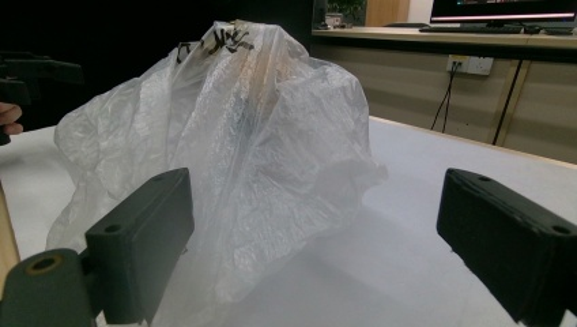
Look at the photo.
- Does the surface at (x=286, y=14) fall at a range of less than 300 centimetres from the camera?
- Yep
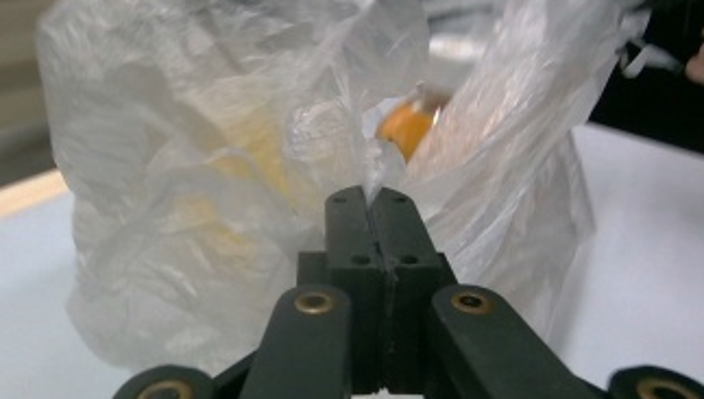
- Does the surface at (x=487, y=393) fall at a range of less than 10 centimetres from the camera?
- Yep
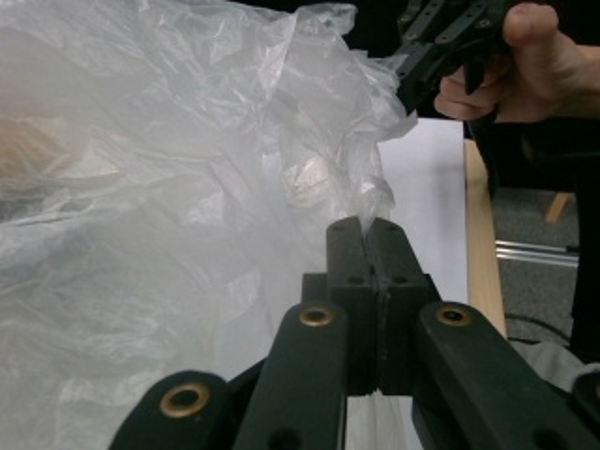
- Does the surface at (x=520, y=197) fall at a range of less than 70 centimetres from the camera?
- Nope
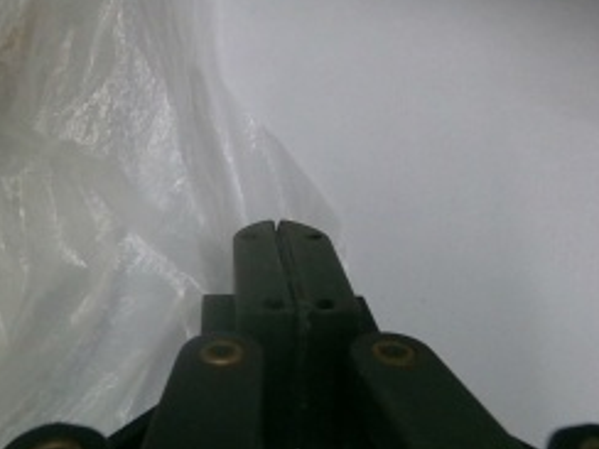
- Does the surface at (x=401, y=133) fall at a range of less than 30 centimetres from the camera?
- Yep
